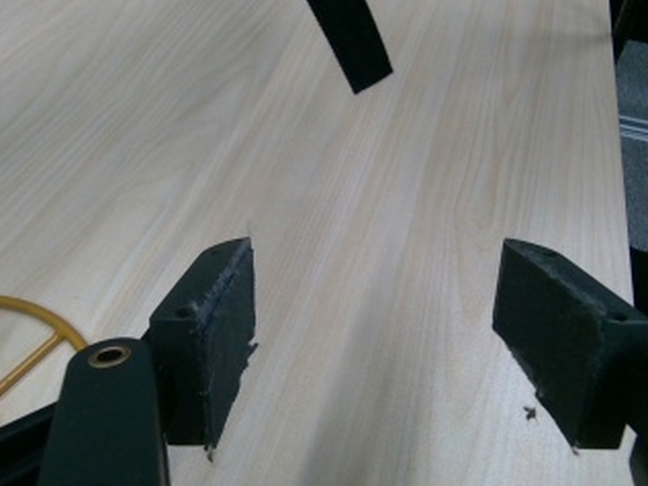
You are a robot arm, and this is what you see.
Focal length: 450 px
Query: Depth of the spot at <401, 99> from the viewer? No need to be exact.
Result: ~28 cm
Query: How far is the spot at <19, 141> from where the picture was taken? No need to be exact.
Result: ~26 cm
Query: How far is the spot at <573, 166> from me, looking through this camera? No need to be exact.
Result: ~24 cm
Query: Calculate the distance from the spot at <19, 141> to the spot at <524, 148>. No need to be exact.
Result: ~29 cm
